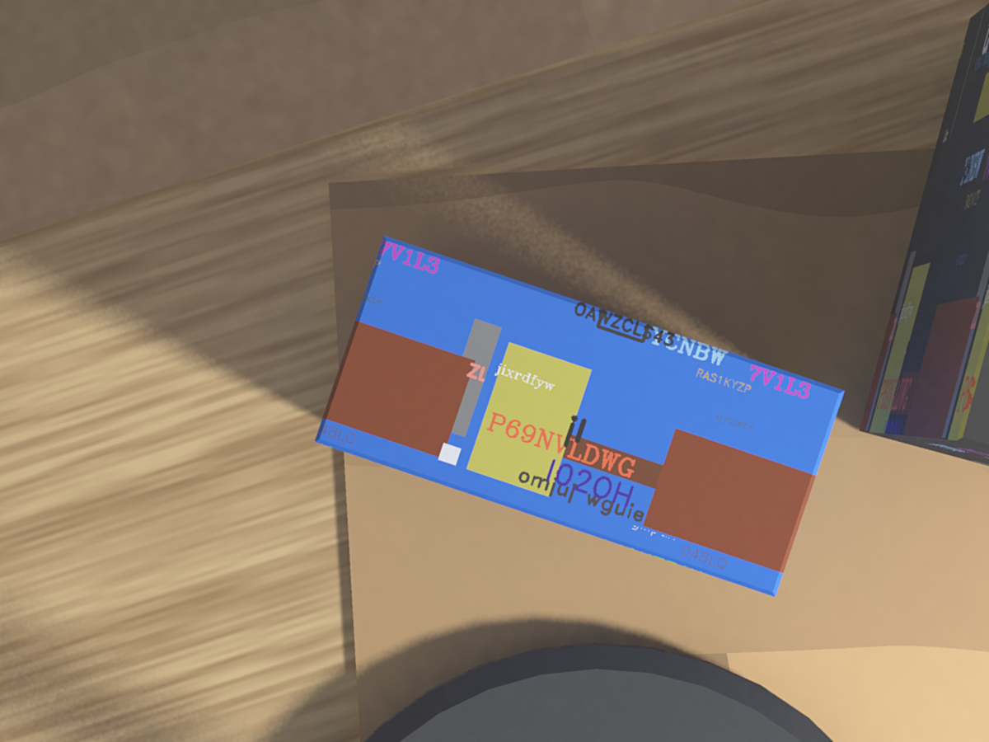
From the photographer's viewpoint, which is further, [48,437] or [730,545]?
[48,437]

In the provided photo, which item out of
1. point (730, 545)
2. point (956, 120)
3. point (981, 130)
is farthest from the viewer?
point (956, 120)

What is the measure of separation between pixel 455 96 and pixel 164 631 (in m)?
0.140

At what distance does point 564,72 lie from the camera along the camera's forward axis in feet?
2.792

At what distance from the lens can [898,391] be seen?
2.579 feet

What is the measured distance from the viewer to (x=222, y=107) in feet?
5.612

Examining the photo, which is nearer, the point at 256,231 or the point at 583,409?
the point at 583,409

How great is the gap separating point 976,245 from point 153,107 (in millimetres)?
1028

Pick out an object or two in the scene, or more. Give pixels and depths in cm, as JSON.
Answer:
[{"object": "box", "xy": [579, 415], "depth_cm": 68.5}]

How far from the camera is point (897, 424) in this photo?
771 mm

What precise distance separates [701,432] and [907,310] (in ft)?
0.456

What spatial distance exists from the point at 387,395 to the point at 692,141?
18.7 centimetres

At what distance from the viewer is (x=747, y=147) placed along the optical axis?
85.1 centimetres

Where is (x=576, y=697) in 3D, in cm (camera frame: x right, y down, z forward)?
(1.8, 7.3, 82.9)

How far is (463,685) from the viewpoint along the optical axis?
2.731 feet

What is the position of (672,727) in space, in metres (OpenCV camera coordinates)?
(0.040, 0.080, 0.829)

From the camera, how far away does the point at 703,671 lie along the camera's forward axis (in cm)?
83.2

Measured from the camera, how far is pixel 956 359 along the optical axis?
0.701 m
